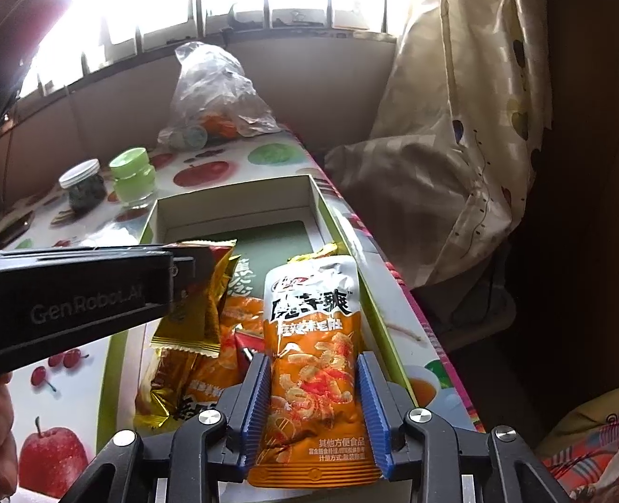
Is the gap between the camera and the green-and-white open box @ (237, 188) smaller than 100 mm? Write 1 for yes and 0 for no.
Answer:
0
does the orange-and-white pouch @ (313, 342) sit further than 80 mm away from the lens
Write 1 for yes and 0 for no.
Answer:
1
Which one is less deep in the scene, the spot at (550, 390) or the spot at (109, 349)?
Answer:
The spot at (109, 349)
depth from camera for the spot at (486, 446)
Answer:
About 58 mm
Would you say the spot at (446, 266) sits under 960 mm away from the camera? Write 1 for yes and 0 for no.
Answer:
1
How far does the spot at (287, 146) lie from the point of view of this shot?
Answer:
About 440 mm
